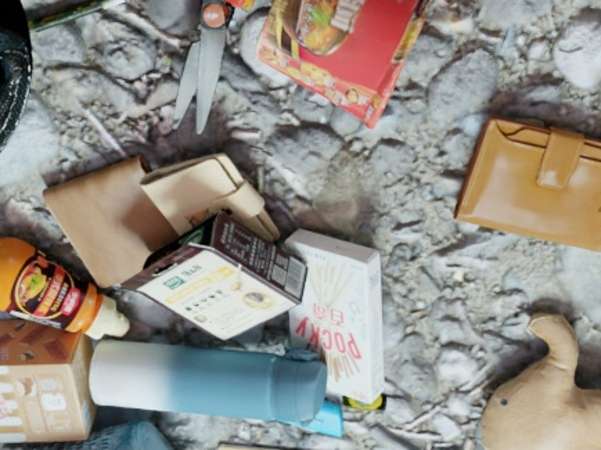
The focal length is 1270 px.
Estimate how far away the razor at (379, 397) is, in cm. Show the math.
Opposite edges: (377, 322), (377, 411)
Actual span across the view ≈ 8.2 cm
Apparent span = 411 − 322 = 89 px
Depth = focal length × actual span ÷ apparent span = 1270 × 8.2 ÷ 89 = 117.0 cm
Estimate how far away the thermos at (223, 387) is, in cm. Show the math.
Opposite edges: (89, 369), (325, 393)
Actual span across the view ≈ 22.0 cm
Apparent span = √((325 − 89)² + (393 − 369)²) = 237 px
Depth = focal length × actual span ÷ apparent span = 1270 × 22.0 ÷ 237 = 117.9 cm
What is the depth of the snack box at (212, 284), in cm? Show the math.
Opposite edges: (118, 286), (306, 269)
Actual span across the view ≈ 16.6 cm
Apparent span = √((306 − 118)² + (286 − 269)²) = 189 px
Depth = focal length × actual span ÷ apparent span = 1270 × 16.6 ÷ 189 = 111.5 cm
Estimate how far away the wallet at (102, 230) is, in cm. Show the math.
Opposite edges: (88, 172), (137, 274)
Actual span across the view ≈ 10.2 cm
Apparent span = √((137 − 88)² + (274 − 172)²) = 113 px
Depth = focal length × actual span ÷ apparent span = 1270 × 10.2 ÷ 113 = 114.6 cm
